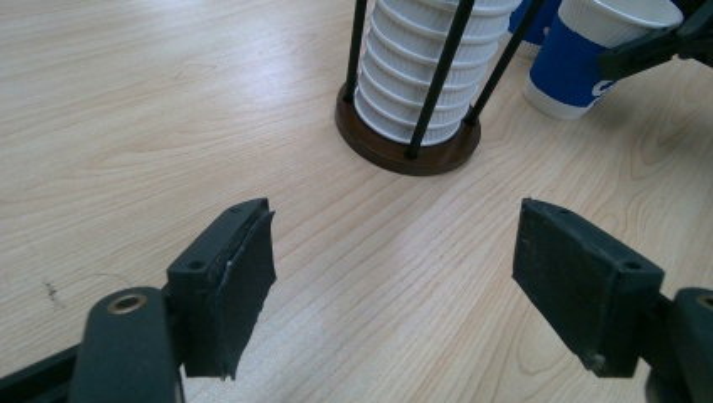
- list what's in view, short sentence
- A wooden table, a rack with a stack of white cups, some blue and white cups, and black gripper parts.
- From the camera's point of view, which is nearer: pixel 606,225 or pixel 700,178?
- pixel 606,225
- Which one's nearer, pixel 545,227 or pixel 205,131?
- pixel 545,227
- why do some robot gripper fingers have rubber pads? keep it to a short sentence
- Rubber adds friction so objects are less likely to slip.
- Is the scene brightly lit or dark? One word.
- Bright
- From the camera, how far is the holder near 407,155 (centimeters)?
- around 23.5 centimetres
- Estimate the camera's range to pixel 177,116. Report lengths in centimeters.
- around 23.8 centimetres
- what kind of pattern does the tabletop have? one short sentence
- It has a light wood-grain pattern.
